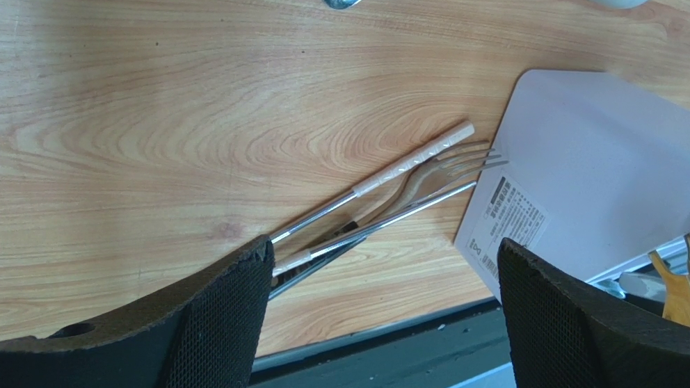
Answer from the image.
As far as I can tell, the spot at pixel (597, 186) is 9 inches from the camera.
The spot at pixel (305, 313) appears at a camera distance of 12 inches.
Measured point to point, the spot at pixel (455, 33) and the spot at pixel (305, 313) are 8 inches apart.
Of the pair the spot at pixel (396, 365) and the spot at pixel (455, 33), the one farther out is the spot at pixel (396, 365).
Going straight from the spot at pixel (396, 365) to the spot at pixel (74, 181) covers 12 inches.
The picture puts the spot at pixel (344, 23) at a depth of 8 inches.
